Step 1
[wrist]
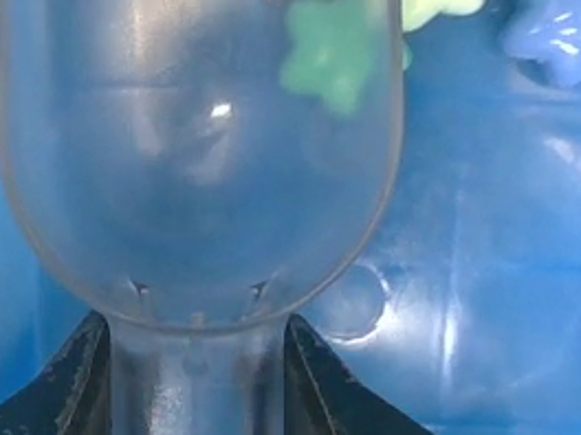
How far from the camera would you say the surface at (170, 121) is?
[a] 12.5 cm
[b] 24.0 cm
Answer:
a
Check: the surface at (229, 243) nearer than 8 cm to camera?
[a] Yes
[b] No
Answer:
b
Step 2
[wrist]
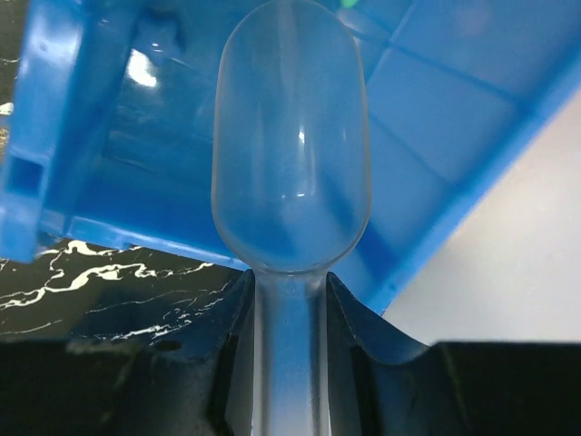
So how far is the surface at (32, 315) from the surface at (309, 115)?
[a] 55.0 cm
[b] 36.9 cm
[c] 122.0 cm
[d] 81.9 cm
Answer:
b
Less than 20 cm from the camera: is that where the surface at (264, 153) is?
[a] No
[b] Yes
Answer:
b
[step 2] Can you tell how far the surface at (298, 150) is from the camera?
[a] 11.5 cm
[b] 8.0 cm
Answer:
a
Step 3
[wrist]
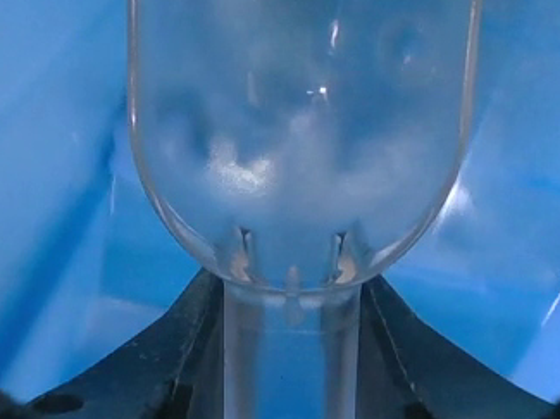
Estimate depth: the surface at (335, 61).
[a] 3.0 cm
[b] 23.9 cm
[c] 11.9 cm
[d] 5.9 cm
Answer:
c
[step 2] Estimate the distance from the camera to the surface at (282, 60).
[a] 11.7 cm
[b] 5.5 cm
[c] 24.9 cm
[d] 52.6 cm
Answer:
a
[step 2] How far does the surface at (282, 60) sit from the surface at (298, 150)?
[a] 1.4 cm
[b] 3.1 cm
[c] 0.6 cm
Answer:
b
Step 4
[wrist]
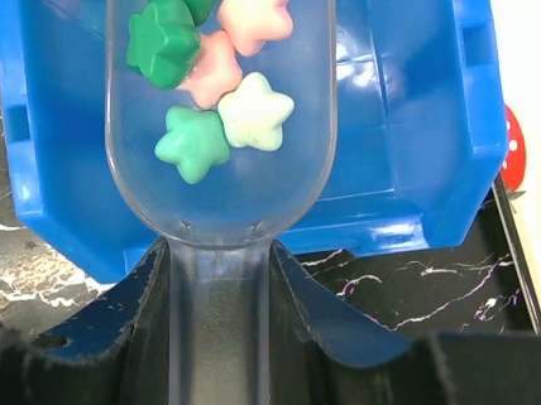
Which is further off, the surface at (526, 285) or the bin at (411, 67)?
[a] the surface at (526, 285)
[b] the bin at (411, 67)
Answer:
a
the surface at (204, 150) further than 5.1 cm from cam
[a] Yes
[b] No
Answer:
a
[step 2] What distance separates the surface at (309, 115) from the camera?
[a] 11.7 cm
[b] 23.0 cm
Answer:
a
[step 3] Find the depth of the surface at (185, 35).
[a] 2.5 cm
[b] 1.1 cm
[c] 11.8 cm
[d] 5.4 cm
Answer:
c
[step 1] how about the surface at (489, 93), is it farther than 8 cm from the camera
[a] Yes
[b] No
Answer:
a
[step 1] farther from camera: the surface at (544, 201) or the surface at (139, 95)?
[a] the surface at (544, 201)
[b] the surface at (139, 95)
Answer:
a
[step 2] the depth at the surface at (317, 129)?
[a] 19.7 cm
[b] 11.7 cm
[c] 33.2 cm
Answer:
b
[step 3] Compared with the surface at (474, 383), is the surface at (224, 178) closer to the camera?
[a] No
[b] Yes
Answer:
a
